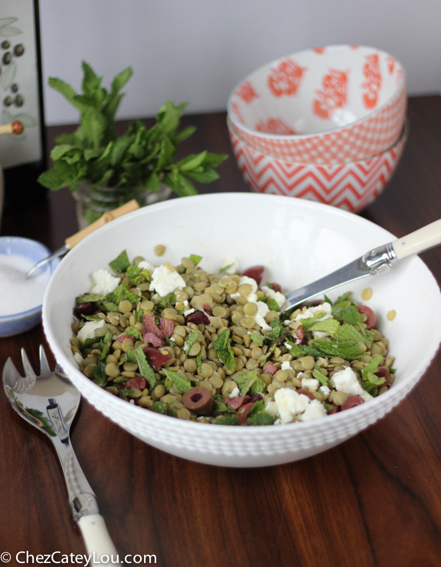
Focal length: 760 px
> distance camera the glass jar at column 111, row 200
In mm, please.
614 mm.
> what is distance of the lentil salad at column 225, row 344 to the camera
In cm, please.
51.6 cm.
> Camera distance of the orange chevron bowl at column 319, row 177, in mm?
606 mm.
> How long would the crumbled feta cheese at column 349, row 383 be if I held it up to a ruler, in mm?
29 mm.
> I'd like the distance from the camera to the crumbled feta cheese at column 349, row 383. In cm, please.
48.3 cm.
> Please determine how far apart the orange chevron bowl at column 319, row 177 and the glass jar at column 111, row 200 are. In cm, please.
16.7 cm.
